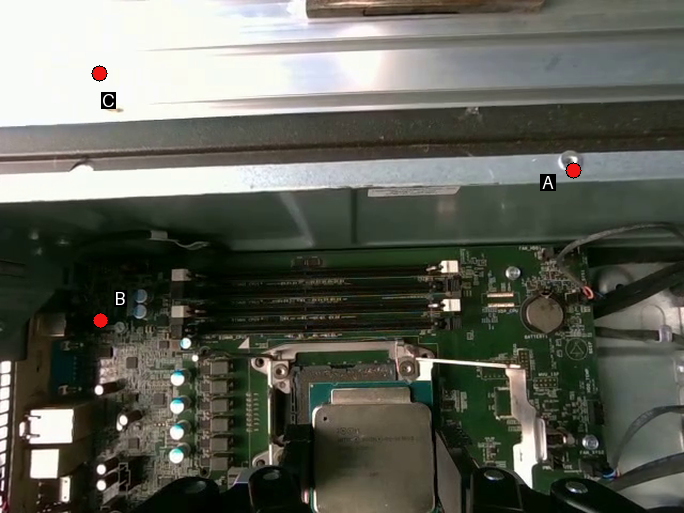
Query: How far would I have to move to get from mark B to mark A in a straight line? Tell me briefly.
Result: roughly 252 millimetres
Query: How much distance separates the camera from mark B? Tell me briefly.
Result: It's about 247 millimetres away.
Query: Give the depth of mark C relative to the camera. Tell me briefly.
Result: The depth is 284 millimetres.
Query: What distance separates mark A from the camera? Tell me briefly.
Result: 97 millimetres from the camera.
